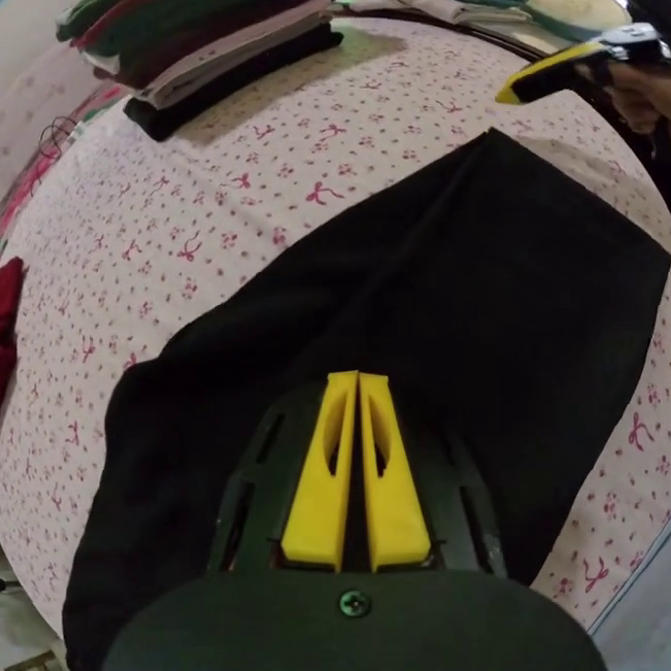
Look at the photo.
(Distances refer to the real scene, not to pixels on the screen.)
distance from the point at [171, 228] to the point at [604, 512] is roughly 52 centimeters
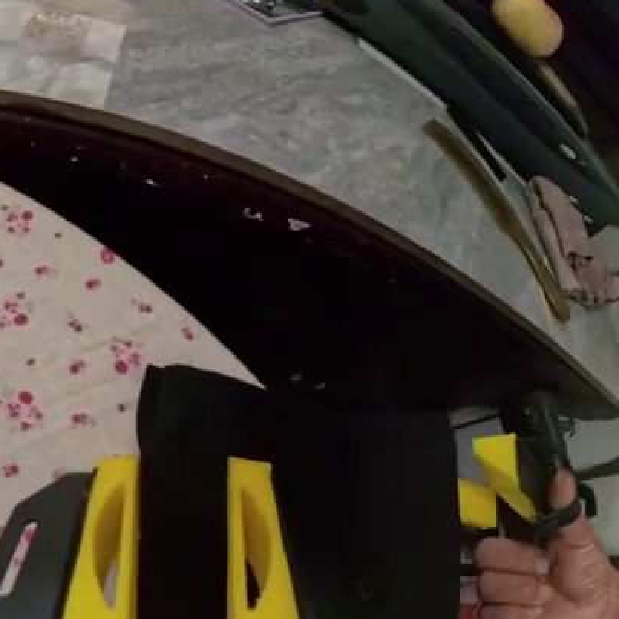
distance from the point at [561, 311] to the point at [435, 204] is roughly 20 centimeters
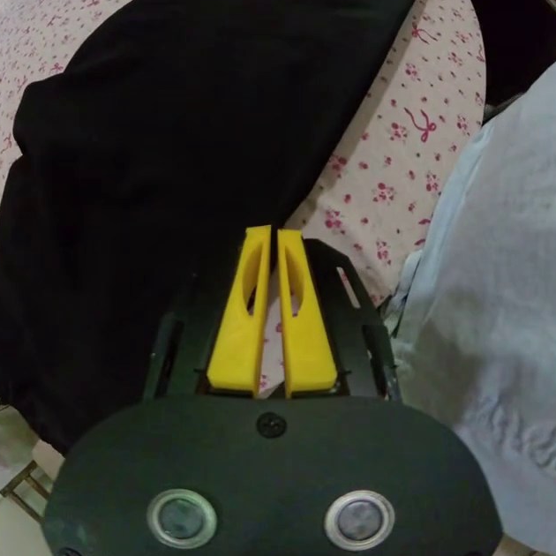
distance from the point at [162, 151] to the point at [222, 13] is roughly 16 centimeters
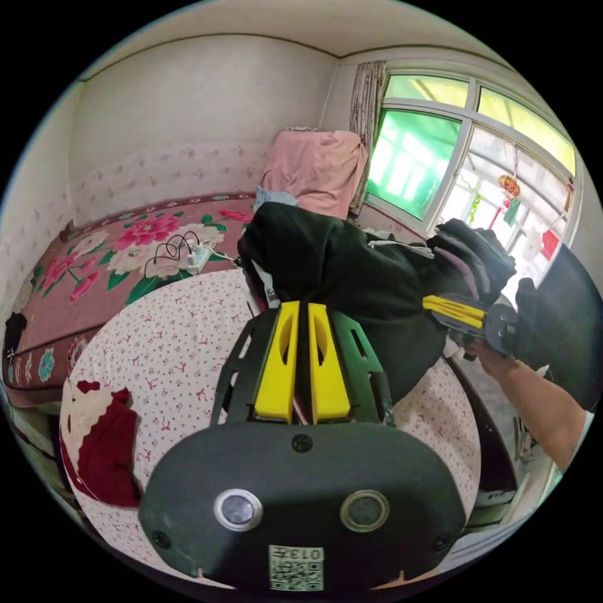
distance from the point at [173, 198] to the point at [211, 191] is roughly 46 centimeters
